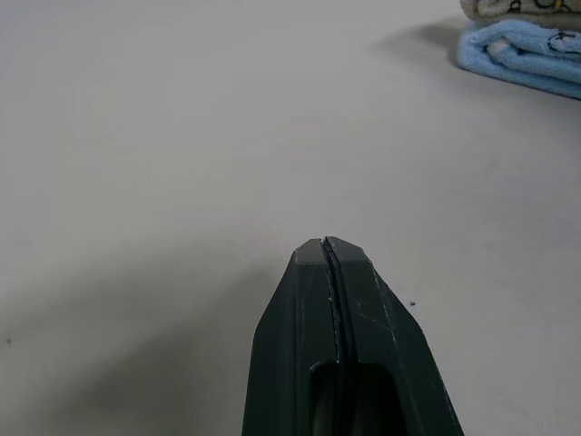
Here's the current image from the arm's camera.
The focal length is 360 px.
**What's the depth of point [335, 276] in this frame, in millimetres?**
Looks like 73 mm.

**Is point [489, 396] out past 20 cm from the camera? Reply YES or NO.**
NO.

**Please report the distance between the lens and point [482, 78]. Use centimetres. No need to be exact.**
28 cm, roughly.

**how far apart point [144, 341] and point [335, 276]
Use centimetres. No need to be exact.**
Best guess: 7 cm.

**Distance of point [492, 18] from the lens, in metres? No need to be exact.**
0.28 m or so.

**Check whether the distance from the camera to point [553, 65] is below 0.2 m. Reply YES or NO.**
NO.

